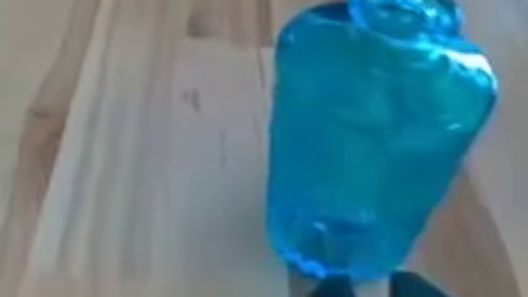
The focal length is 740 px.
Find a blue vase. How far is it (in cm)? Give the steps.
Pixel: (386, 89)
Endpoints: (273, 120), (479, 131)
Apparent span = sqrt((479 - 273)**2 + (131 - 120)**2) = 206 px
Physical span ~ 6.2 cm
Depth = focal length * physical span / apparent span = 740 * 6.2 / 206 = 22.3 cm
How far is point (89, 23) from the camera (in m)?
0.354
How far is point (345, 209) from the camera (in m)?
0.230
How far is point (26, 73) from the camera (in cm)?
31.7
